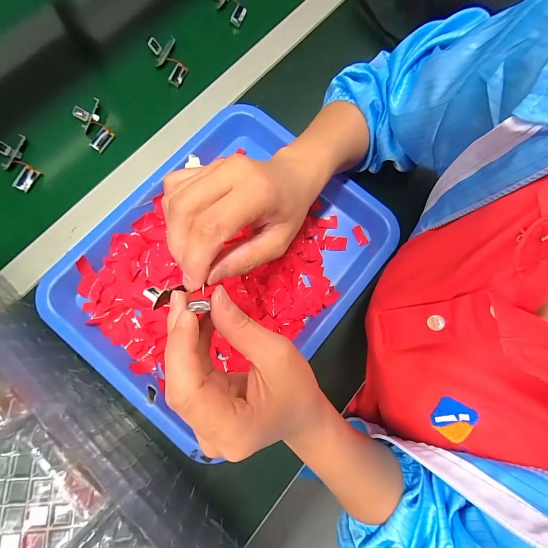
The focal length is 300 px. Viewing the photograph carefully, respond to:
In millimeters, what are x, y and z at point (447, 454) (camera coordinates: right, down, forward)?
(103, 108, 177)

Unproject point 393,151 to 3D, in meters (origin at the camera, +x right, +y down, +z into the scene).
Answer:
(0.121, -0.124, 0.301)

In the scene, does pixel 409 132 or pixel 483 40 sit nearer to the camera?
pixel 483 40

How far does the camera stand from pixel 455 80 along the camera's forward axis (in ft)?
0.76

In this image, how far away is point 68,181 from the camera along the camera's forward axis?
1197 millimetres

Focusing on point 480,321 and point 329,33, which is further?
point 329,33

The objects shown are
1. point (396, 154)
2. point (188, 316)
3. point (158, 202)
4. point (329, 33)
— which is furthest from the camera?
point (329, 33)

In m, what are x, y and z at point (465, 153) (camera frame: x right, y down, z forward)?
(0.134, -0.084, 0.207)

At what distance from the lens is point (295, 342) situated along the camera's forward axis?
1.053 feet

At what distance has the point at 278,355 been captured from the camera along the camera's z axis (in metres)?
0.17

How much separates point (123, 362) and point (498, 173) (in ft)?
1.17

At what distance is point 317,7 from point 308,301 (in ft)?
1.44

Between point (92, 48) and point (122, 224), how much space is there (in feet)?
3.55

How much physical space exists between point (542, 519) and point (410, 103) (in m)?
0.29

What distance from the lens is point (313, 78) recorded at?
43.3cm

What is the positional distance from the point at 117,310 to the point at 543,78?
15.21 inches

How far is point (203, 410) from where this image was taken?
13.4 cm

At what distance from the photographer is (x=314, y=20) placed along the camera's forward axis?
17.21 inches

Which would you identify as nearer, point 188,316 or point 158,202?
point 188,316

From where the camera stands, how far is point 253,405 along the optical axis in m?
0.15

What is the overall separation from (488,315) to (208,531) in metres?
0.28

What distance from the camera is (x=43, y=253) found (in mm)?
340

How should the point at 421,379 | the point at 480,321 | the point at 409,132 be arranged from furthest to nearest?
the point at 409,132 > the point at 421,379 > the point at 480,321
